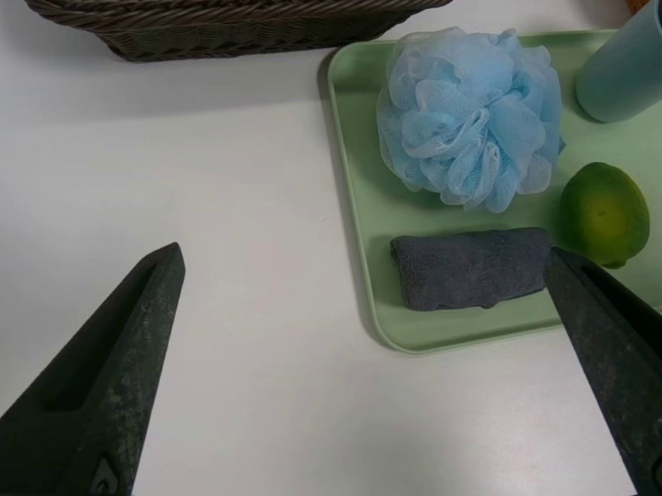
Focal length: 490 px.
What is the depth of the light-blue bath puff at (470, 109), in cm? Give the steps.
True size ≈ 11.7 cm
Opposite edges: (466, 210), (474, 32)
Size in the image = √((474 - 466)² + (210 - 32)²) = 178 px
Distance = focal length × true size / size in the image = 490 × 11.7 / 178 = 32.2 cm
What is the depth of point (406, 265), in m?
0.352
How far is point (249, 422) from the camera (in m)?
0.354
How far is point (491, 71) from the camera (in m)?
0.308
